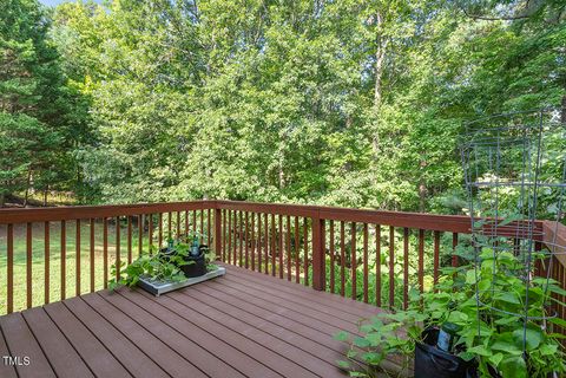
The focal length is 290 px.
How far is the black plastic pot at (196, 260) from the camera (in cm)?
279.5
